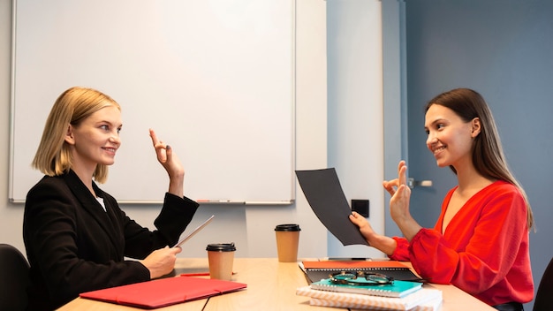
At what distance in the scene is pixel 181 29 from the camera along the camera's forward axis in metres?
3.01

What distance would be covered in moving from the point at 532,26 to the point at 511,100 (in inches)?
16.3

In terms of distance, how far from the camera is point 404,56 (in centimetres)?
320

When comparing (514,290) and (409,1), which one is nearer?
(514,290)

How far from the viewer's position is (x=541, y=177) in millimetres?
3018

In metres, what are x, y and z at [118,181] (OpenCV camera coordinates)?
(-0.83, 0.14, 2.97)

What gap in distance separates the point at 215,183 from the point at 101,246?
1.26 meters

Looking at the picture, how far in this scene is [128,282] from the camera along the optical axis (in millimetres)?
1486

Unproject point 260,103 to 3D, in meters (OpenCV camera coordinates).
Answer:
(-0.09, -0.27, 3.00)

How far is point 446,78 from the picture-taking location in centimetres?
316

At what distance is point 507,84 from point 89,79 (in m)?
2.24

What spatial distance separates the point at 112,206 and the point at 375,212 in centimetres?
153

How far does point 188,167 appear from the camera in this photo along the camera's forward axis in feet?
9.75

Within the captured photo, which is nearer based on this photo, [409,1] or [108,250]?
[108,250]

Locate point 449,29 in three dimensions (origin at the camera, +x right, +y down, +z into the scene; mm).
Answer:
(966, -704, 3174)

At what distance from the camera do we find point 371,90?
10.3ft

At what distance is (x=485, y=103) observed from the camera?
6.34 ft

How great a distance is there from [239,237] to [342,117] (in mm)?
859

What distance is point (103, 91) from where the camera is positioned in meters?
2.98

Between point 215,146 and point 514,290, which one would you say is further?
point 215,146

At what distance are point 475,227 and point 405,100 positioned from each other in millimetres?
1582
